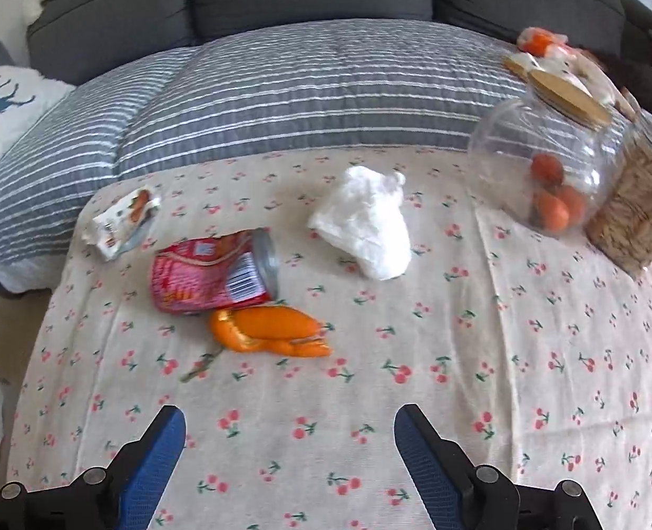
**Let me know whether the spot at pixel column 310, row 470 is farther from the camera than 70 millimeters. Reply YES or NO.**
YES

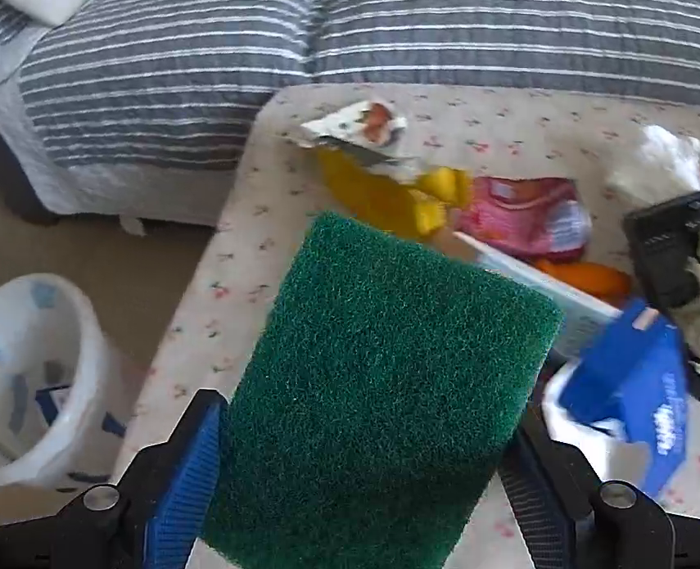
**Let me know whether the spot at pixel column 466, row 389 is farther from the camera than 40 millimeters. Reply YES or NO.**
YES

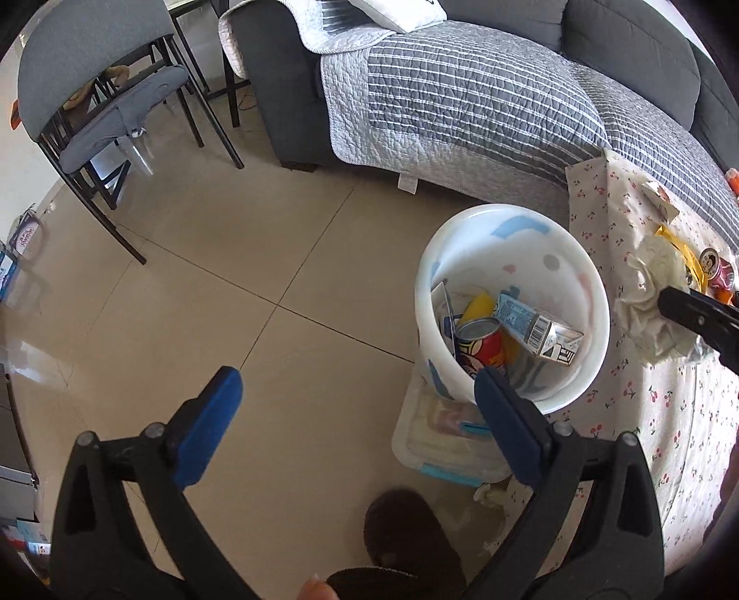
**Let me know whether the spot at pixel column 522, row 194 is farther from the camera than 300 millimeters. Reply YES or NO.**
YES

